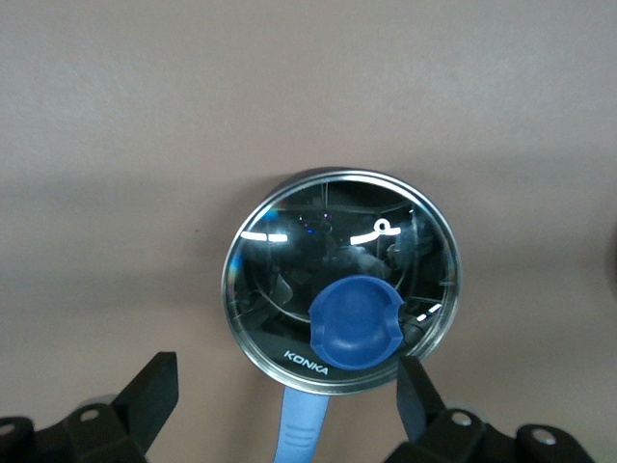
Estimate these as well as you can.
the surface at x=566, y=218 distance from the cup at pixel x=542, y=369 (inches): not in the image
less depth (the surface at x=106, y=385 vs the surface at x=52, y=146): surface at x=52, y=146
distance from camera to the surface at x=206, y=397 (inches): 14.8
